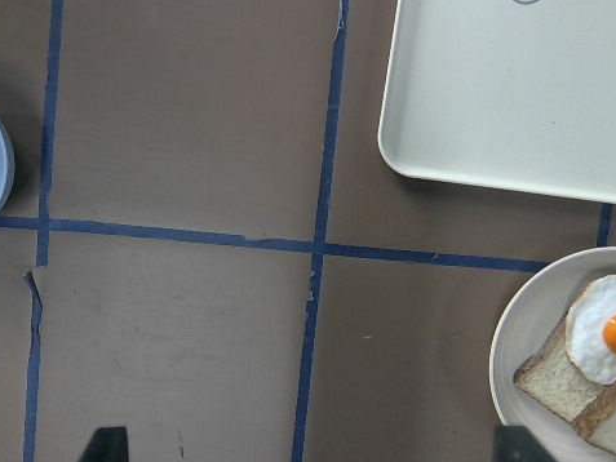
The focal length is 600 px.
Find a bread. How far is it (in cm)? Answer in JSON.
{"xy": [546, 376], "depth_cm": 50.1}
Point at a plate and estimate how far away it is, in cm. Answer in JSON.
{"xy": [544, 298], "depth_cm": 51.1}
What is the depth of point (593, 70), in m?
0.497
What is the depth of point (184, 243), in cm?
52.1
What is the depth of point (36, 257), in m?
0.526
